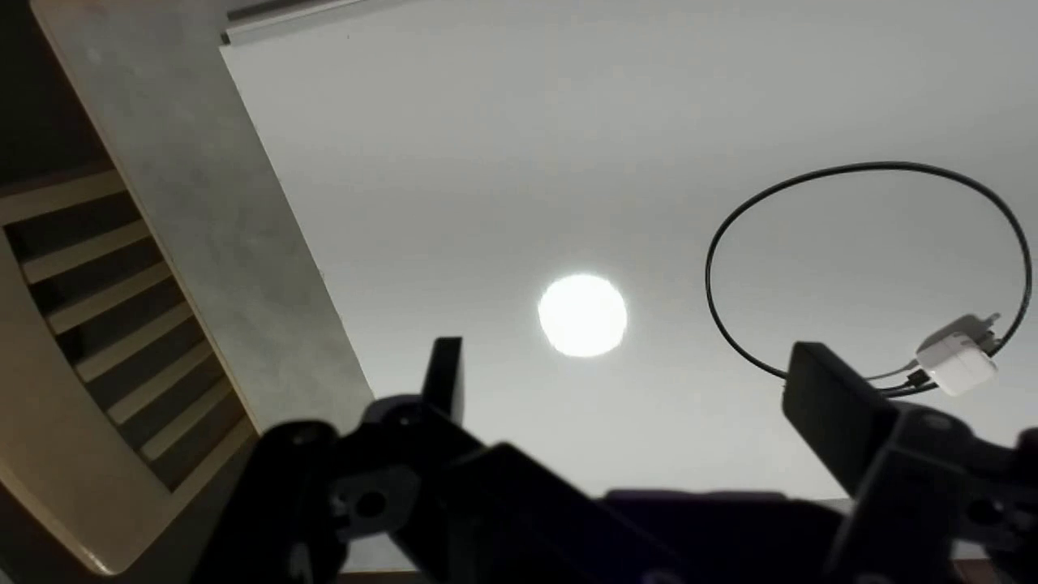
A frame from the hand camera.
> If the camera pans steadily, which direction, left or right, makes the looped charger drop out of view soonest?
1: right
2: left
2
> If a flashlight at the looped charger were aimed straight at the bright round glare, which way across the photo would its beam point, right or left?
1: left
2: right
1
